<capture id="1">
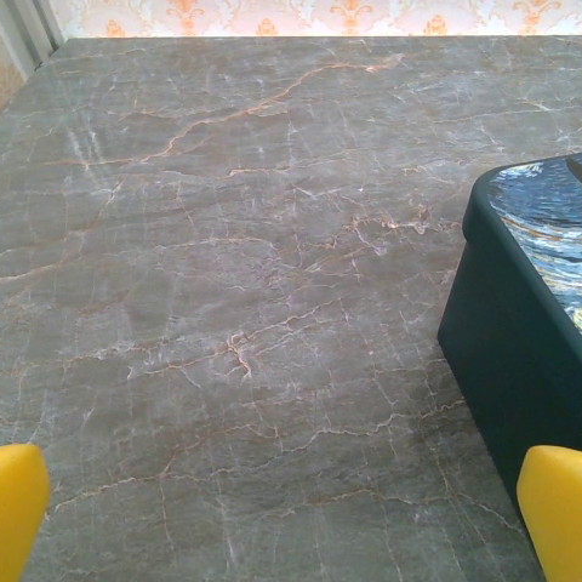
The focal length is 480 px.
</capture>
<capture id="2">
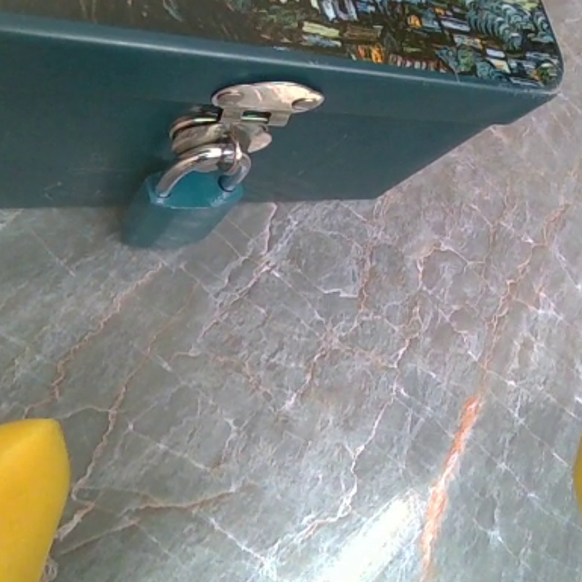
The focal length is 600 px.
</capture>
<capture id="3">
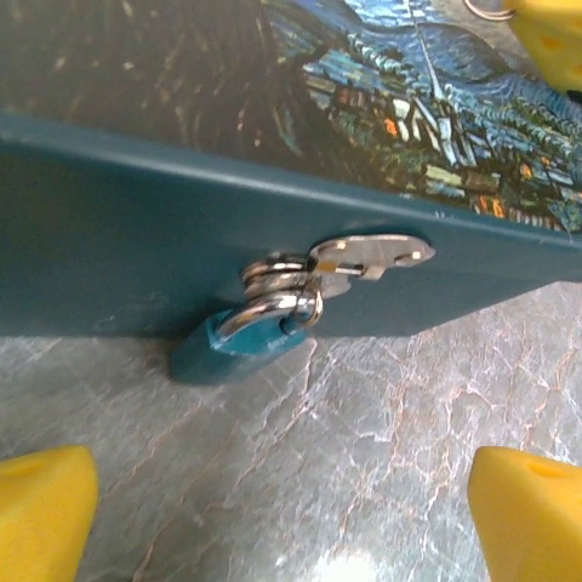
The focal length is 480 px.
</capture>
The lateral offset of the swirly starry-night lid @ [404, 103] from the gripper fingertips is 1.8 centimeters right.
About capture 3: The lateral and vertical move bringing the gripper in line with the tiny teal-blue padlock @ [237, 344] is 0.9 centimeters left and 2.1 centimeters up.
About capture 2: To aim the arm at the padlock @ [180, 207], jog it 3.2 centimeters left and 1.7 centimeters up.
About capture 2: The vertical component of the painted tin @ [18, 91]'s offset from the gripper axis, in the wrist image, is 5.1 centimeters up.
